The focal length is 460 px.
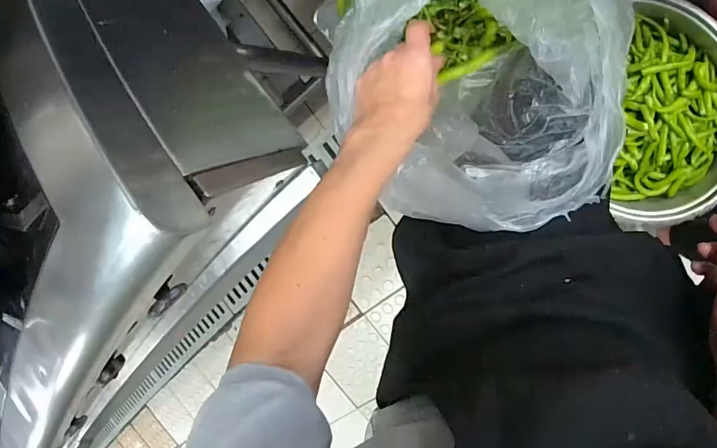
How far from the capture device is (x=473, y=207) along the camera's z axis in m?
0.378

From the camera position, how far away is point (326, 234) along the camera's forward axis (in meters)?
0.368

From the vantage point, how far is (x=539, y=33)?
0.392m

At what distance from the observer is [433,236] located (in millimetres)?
466

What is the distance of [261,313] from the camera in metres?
0.349

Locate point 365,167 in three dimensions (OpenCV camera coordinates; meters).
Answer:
(0.005, -0.049, 0.394)

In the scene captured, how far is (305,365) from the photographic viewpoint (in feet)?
1.124

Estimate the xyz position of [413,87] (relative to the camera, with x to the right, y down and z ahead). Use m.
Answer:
(0.047, -0.129, 0.415)

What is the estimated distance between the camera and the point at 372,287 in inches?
44.16

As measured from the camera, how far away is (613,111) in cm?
34.4

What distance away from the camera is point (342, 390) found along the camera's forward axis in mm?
1211
